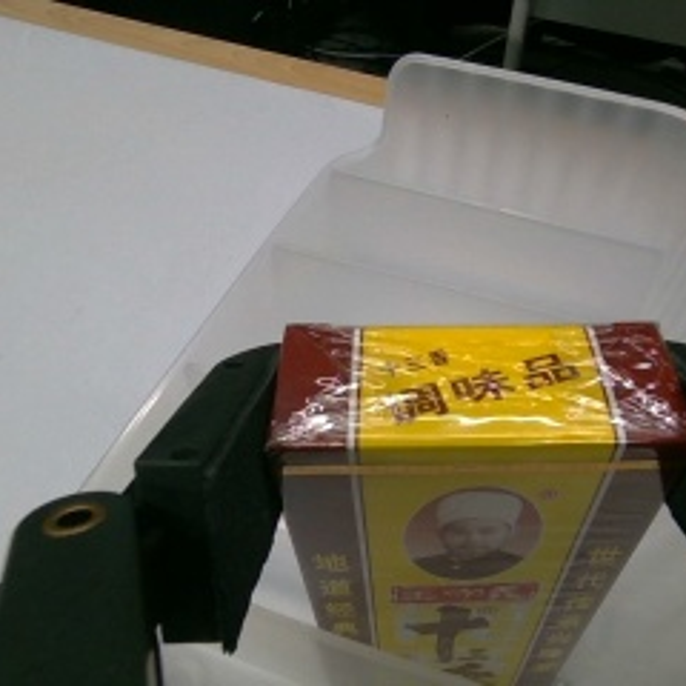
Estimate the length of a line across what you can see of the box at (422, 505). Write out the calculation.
Actual span: about 5.2 cm
Edges: (287, 507), (659, 503)
Apparent span = sqrt((659 - 287)^2 + (507 - 503)^2) = 372 px
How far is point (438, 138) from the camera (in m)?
0.254
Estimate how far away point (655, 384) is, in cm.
8.5
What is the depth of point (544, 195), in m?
0.256
